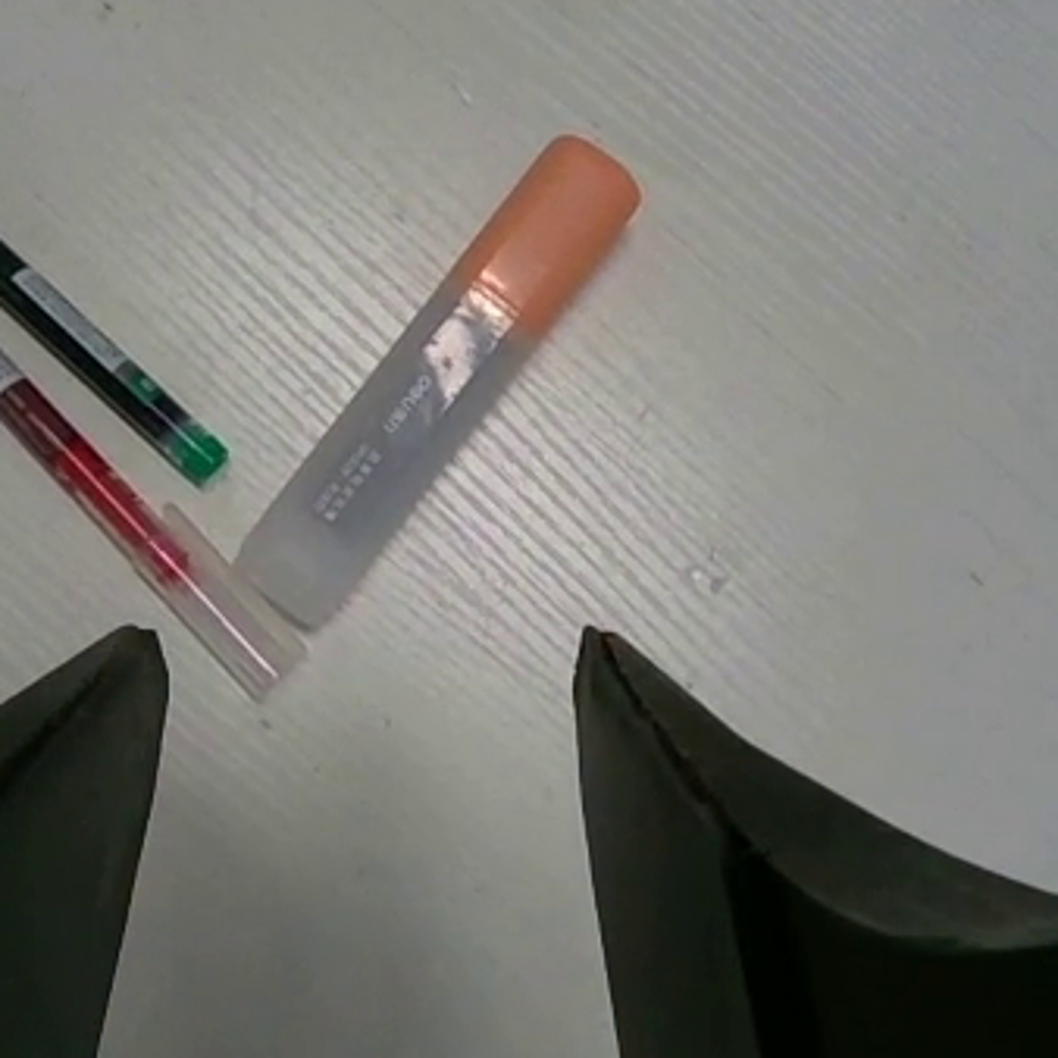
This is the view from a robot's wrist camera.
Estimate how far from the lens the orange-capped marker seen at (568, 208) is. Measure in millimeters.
About 258 mm.

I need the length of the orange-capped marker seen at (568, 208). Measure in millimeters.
About 117 mm.

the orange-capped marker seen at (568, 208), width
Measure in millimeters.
About 24 mm.

